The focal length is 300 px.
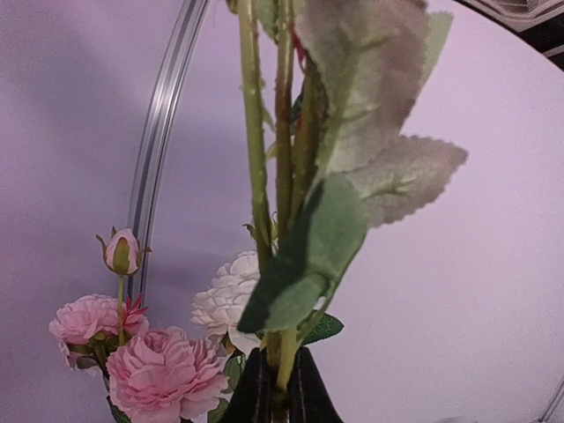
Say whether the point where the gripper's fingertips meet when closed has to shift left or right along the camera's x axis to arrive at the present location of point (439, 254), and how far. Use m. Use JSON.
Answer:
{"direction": "right", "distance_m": 0.279}

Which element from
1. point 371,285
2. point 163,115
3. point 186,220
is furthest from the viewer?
point 371,285

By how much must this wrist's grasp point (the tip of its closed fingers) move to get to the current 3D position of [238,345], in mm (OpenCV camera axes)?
(-27, 36, 84)

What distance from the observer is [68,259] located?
254mm

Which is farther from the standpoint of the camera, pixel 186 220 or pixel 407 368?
pixel 407 368

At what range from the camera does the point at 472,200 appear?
1.519ft

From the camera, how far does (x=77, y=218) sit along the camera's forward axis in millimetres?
262

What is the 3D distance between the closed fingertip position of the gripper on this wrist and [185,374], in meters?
0.08

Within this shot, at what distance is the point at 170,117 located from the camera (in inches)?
16.23

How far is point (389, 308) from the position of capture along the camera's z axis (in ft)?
1.56

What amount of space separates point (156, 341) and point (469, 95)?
1.882 ft

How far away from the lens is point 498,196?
0.47 meters

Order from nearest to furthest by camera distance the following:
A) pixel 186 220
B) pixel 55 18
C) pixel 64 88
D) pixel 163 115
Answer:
pixel 55 18 < pixel 64 88 < pixel 163 115 < pixel 186 220

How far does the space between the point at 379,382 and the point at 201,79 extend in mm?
619

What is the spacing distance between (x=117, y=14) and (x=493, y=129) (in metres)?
0.60

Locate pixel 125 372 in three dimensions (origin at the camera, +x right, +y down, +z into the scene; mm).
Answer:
(-86, 92, 135)

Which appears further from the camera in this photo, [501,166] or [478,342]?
[478,342]

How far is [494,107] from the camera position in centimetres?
44.3

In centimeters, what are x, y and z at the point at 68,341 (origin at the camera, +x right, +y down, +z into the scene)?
(-14.5, 9.2, 15.7)

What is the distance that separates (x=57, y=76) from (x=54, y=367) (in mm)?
287

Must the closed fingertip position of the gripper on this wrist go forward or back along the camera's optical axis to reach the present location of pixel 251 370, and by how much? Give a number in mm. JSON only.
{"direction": "back", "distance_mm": 17}

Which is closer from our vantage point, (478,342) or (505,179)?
(505,179)

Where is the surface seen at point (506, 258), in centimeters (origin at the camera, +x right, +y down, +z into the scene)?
(45.6, 10.3, 48.0)

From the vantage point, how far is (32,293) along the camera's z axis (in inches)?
7.66

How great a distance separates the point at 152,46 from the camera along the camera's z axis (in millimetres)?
333

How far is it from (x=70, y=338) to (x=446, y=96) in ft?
1.92

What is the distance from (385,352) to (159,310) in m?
0.41
